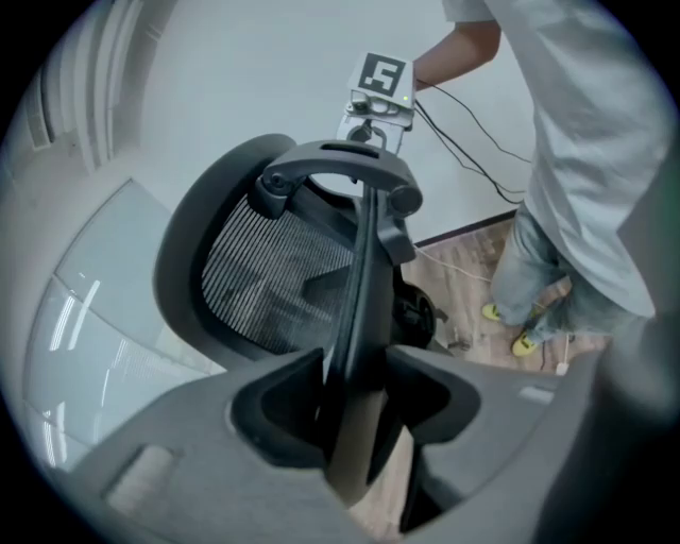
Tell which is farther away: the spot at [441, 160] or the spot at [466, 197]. The spot at [466, 197]
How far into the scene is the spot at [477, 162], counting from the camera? 27.2 in
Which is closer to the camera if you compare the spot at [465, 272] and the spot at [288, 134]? The spot at [288, 134]
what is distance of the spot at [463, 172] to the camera 30.0 in
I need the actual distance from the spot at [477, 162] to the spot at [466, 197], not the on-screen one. 9.6 in
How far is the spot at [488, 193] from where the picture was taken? 31.9 in
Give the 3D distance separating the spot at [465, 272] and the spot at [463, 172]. 25.1 in
